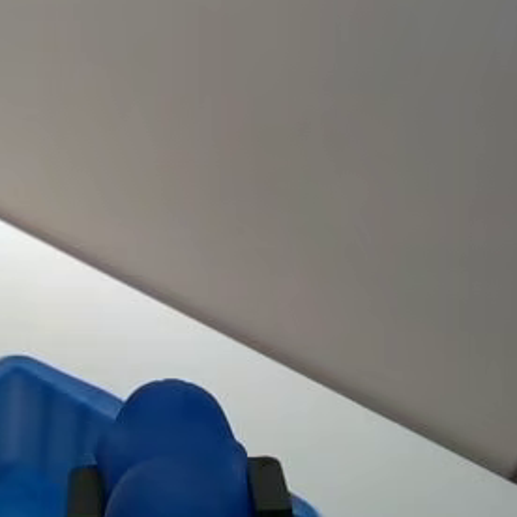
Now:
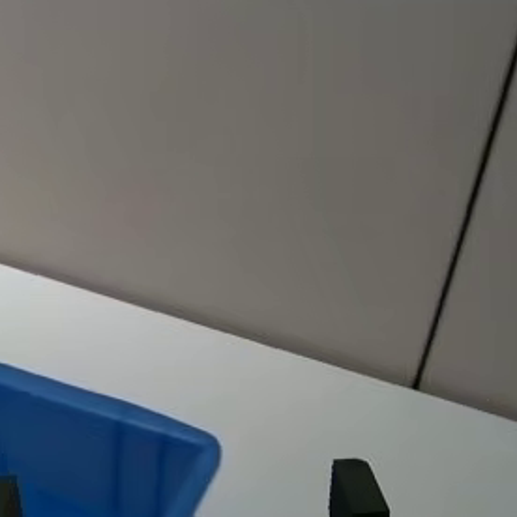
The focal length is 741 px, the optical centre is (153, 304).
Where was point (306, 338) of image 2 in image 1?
[407, 405]
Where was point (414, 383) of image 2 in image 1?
[514, 474]
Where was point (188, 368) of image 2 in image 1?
[279, 416]
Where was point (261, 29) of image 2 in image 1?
[422, 81]
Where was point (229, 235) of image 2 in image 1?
[345, 286]
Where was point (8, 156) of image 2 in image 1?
[129, 167]
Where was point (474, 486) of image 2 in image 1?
out of view
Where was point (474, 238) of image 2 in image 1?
out of view
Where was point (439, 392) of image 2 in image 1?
out of view
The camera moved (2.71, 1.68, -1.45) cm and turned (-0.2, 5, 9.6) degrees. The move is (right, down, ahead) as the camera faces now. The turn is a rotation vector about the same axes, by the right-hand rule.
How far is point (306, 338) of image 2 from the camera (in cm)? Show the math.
In image 1: (407, 405)
Lens distortion: small
Corrected for the turn = (407, 405) rotated by (0.2, -5, -9.6) degrees = (349, 362)
Disparity in x = 349 − 306 = 43 px
Pixels from centre = 349 − 153 = 196 px
Depth = (focal length × move right − pixels from centre × move ahead) / disparity = (741 × 2.71 − 196 × (-1.45)) / 43 = (2008.11 − (-284.2)) / 43 = 2292.31 / 43 = 53.3 cm
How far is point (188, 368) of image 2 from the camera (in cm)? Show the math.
In image 1: (279, 416)
Lens distortion: small
Corrected for the turn = (279, 416) rotated by (0.2, -5, -9.6) degrees = (230, 395)
Disparity in x = 230 − 188 = 42 px
Pixels from centre = 230 − 153 = 77 px
Depth = (focal length × move right − pixels from centre × move ahead) / disparity = (741 × 2.71 − 77 × (-1.45)) / 42 = (2008.11 − (-111.65)) / 42 = 2119.76 / 42 = 50.5 cm
